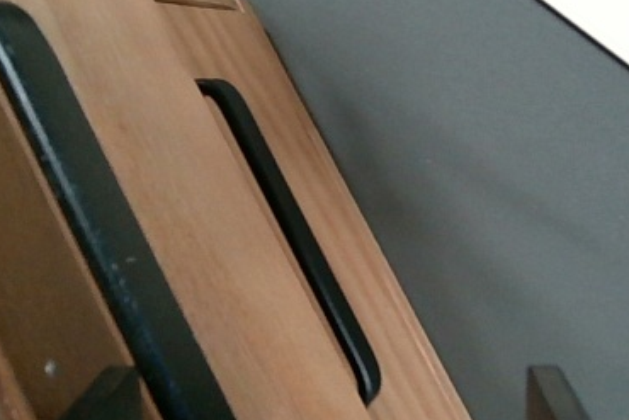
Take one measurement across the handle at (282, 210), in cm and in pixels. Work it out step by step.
True size ~ 16.1 cm
Edges: (214, 79), (377, 391)
Size in the image = sqrt((377 - 214)**2 + (391 - 79)**2) = 352 px
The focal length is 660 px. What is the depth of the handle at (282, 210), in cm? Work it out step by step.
Distance from the camera = focal length * true size / size in the image = 660 * 16.1 / 352 = 30.2 cm
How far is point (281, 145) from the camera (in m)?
0.376
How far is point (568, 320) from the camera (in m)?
0.384
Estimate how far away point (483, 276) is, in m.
0.400
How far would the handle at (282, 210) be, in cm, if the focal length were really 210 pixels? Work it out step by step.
Distance from the camera = focal length * true size / size in the image = 210 * 16.1 / 352 = 9.6 cm
